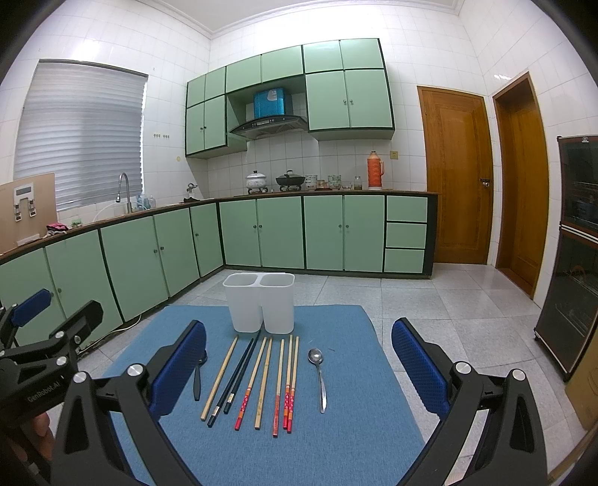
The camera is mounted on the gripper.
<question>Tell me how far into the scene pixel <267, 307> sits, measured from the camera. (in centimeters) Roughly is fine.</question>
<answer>Its depth is about 46 centimeters.</answer>
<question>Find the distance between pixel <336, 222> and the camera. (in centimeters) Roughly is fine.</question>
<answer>Roughly 196 centimeters.</answer>
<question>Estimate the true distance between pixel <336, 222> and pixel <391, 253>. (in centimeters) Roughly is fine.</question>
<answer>I get 55 centimeters.</answer>
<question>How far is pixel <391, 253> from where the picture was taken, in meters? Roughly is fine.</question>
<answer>The camera is 1.89 meters from pixel <391, 253>.</answer>
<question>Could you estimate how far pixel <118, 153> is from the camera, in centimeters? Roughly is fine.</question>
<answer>It's 147 centimeters away.</answer>
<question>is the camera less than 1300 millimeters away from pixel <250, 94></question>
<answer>no</answer>
